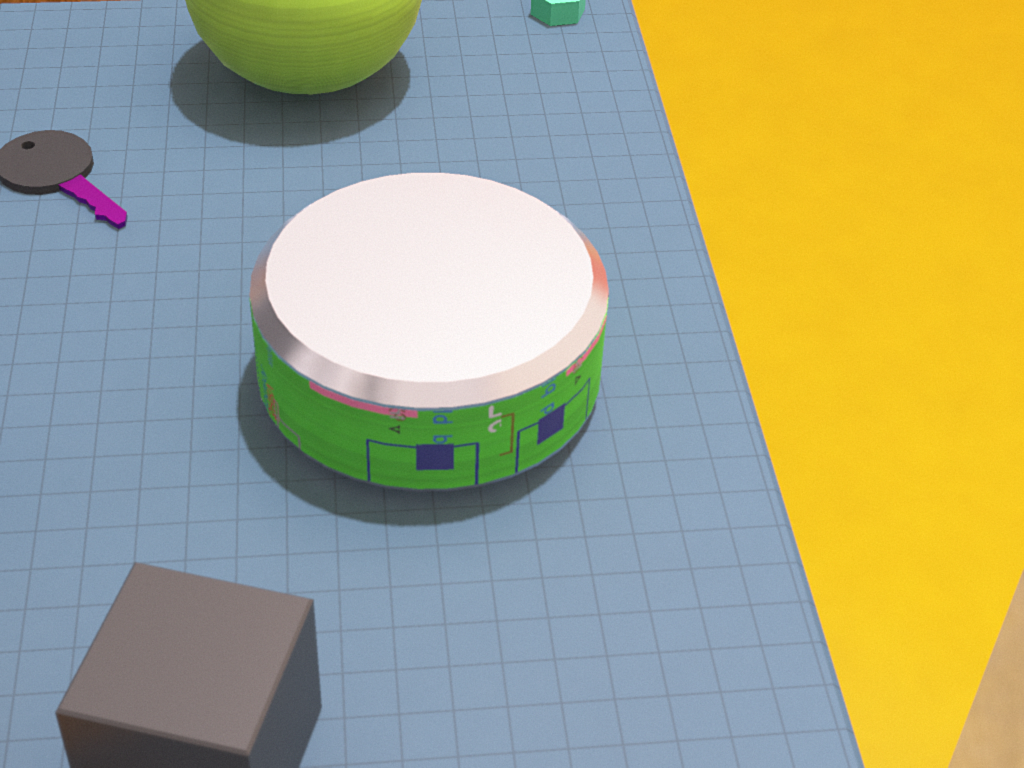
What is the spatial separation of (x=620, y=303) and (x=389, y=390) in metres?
0.096

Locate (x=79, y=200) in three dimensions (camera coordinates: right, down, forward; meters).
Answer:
(-0.120, -0.051, 0.459)

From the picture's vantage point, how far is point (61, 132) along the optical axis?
1.572 feet

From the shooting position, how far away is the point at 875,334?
1628 millimetres

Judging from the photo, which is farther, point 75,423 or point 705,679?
point 75,423

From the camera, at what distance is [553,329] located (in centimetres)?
37.6

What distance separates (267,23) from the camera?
1.514 ft

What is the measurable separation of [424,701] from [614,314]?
0.432 feet

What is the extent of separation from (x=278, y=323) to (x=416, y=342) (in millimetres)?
32

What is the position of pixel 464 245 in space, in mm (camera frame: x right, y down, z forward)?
(-11, -33, 396)

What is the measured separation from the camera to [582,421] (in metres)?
0.395

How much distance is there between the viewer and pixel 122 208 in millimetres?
455

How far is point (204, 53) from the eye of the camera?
1.697 feet

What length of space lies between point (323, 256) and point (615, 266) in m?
0.092

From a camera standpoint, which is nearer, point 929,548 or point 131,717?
point 131,717

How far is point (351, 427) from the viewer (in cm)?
37.0

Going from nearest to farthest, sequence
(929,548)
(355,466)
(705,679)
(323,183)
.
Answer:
(705,679)
(355,466)
(323,183)
(929,548)
